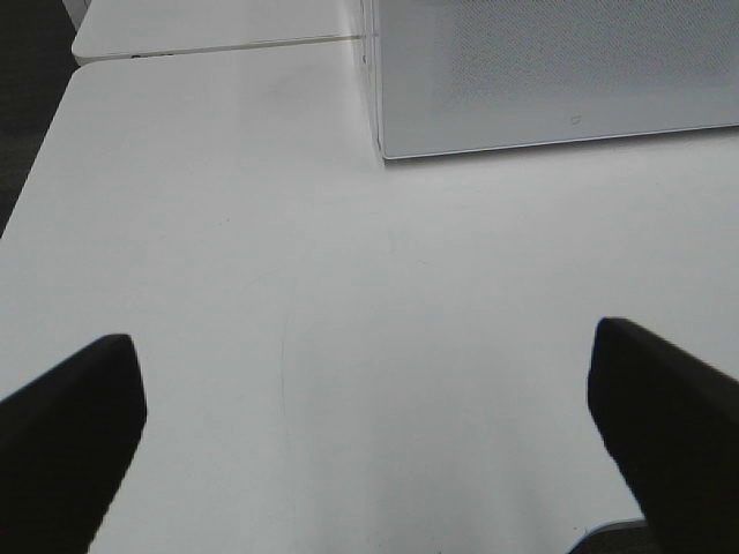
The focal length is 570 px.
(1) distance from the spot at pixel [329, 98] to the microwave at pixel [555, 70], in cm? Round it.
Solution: ~24 cm
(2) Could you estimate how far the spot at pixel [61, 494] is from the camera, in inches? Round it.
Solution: ~4 in
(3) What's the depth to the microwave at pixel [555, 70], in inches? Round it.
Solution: ~18 in
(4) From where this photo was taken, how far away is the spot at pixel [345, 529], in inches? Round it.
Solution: ~13 in
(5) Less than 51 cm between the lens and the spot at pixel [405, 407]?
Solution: Yes
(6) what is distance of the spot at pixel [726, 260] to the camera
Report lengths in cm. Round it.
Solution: ~43 cm
